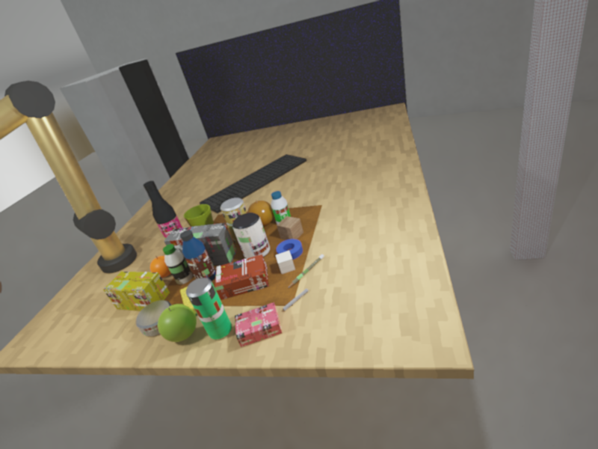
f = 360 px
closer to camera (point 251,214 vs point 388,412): point 251,214
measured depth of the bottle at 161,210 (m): 1.00
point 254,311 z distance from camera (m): 0.76
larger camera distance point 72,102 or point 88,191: point 72,102
